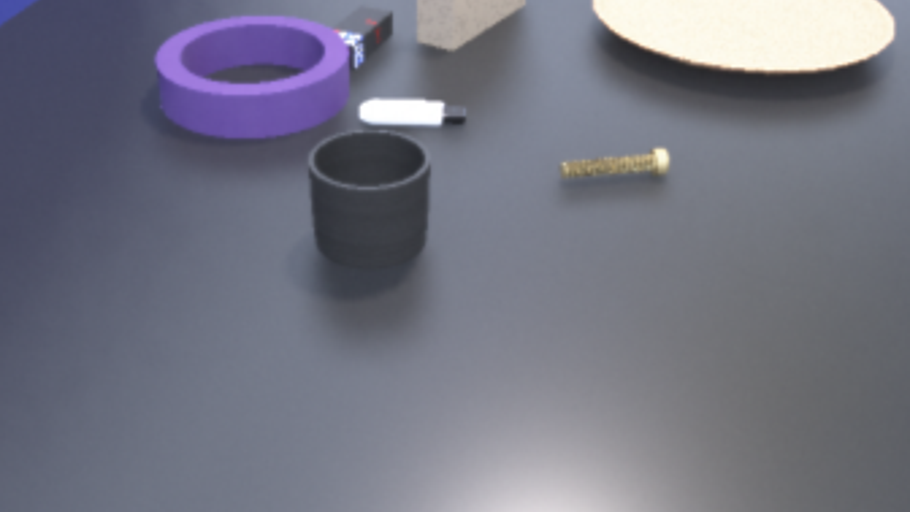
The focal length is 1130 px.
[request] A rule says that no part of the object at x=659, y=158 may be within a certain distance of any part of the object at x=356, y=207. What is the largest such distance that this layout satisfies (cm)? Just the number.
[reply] 7.3
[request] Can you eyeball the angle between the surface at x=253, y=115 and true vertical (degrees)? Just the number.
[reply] 0
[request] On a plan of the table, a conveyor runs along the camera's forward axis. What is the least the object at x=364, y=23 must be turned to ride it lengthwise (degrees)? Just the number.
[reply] 21
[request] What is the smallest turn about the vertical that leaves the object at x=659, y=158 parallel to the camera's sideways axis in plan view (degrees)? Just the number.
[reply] 11
